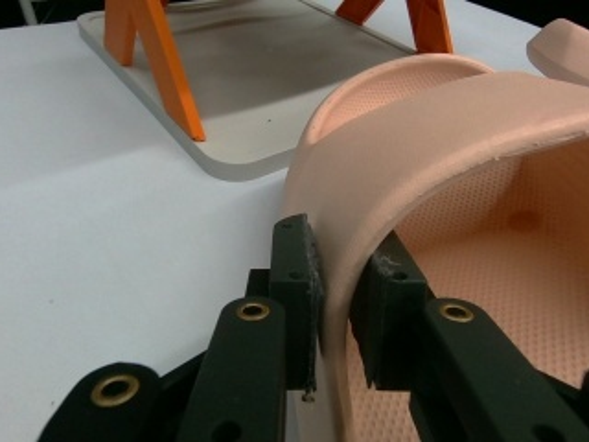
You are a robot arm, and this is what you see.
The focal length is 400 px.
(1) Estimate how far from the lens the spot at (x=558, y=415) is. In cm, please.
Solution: 4.7 cm.
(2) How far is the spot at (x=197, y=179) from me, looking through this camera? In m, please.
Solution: 0.218 m.
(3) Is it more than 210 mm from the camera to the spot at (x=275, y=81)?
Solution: Yes.
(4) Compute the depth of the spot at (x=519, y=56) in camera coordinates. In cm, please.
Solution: 41.2 cm.
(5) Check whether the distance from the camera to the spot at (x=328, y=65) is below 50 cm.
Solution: Yes.
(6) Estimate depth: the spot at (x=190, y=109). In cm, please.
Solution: 21.8 cm.
